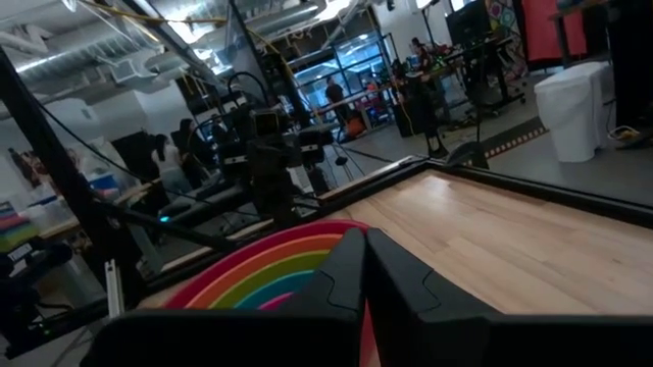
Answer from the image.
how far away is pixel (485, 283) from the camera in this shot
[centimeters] 36.1 centimeters or so.
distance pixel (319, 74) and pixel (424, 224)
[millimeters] ~5042 millimeters
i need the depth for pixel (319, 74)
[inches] Roughly 206.1 inches.
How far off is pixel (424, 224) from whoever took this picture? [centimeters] The camera is 54.2 centimeters from pixel (424, 224).
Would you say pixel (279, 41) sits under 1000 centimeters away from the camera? Yes
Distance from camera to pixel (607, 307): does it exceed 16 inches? No
